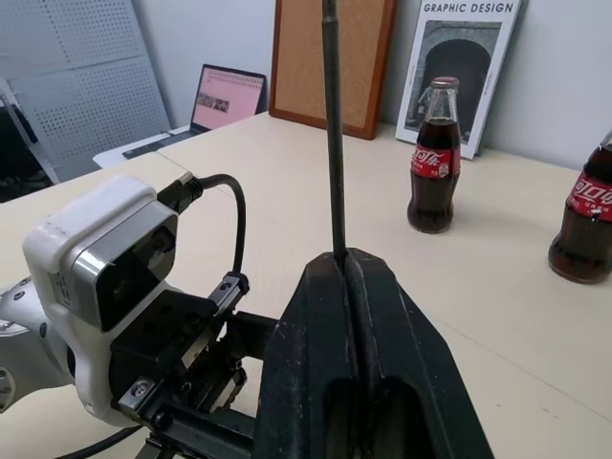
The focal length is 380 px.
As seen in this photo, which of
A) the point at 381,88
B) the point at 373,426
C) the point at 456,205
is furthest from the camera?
the point at 381,88

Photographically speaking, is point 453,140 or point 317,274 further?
point 453,140

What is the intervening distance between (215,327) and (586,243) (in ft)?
1.232

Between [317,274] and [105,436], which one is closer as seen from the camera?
[317,274]

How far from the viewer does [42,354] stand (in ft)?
0.604

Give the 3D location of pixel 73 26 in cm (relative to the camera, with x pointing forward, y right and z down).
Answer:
(115.7, -71.1, -63.5)

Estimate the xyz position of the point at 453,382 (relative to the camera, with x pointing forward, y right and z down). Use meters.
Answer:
(0.060, 0.024, 0.024)

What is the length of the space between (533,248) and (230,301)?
15.42 inches

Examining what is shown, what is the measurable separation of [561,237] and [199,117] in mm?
1009

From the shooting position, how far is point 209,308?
16.2 centimetres

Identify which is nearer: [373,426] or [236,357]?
[373,426]

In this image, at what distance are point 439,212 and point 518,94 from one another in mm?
299

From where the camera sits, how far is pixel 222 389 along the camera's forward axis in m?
0.172

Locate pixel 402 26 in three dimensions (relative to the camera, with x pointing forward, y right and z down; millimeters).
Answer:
(657, 176, -359)

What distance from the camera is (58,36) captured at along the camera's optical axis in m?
1.146

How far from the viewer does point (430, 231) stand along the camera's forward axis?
45.9 centimetres

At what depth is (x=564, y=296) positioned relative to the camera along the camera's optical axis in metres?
0.370

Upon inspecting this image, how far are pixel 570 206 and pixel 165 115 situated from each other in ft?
4.575

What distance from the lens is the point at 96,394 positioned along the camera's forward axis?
0.150m

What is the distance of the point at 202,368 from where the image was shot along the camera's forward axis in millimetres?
167

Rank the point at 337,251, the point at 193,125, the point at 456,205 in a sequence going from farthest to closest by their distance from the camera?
the point at 193,125 → the point at 456,205 → the point at 337,251

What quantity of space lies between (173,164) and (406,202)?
410 mm

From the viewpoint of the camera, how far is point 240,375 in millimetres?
187
